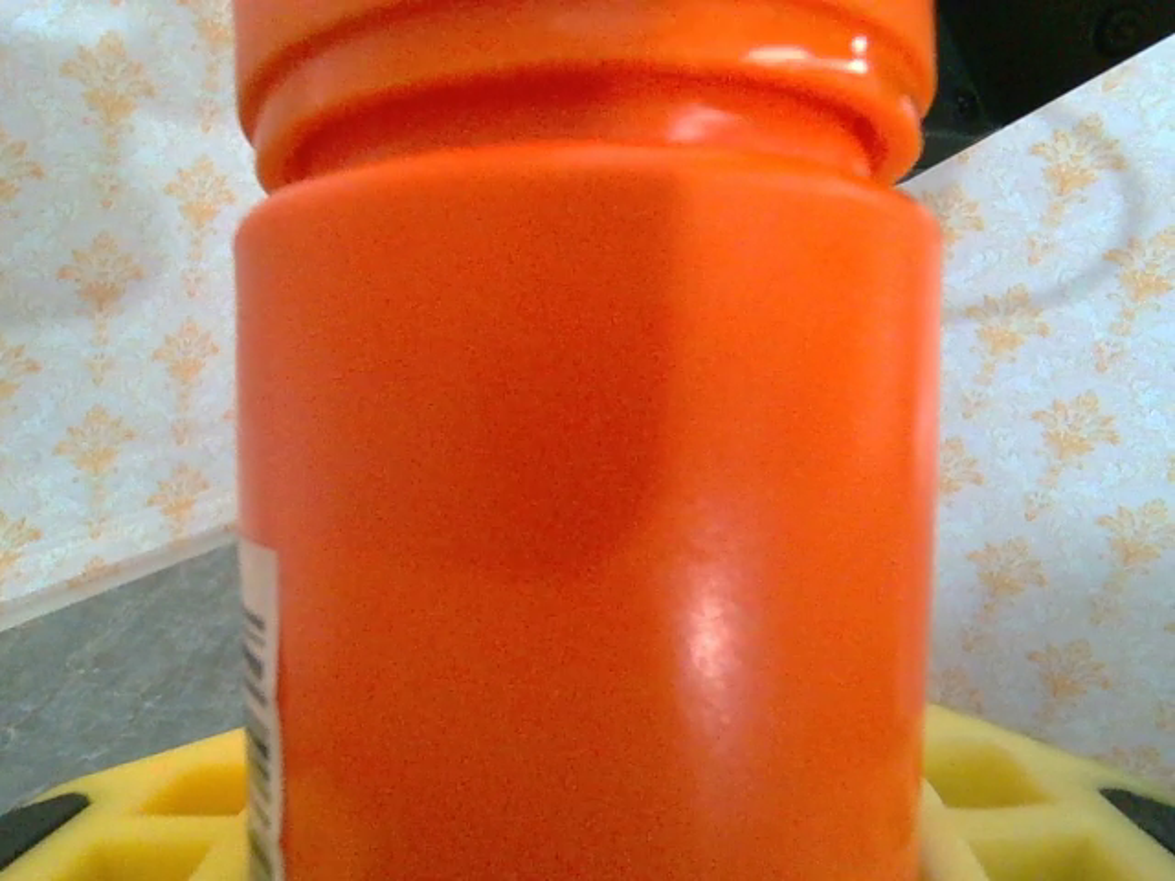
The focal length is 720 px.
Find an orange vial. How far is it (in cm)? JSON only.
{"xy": [588, 496], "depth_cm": 4.4}
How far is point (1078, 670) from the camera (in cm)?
56.5
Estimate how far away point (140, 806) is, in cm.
6.2
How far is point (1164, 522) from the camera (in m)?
0.526
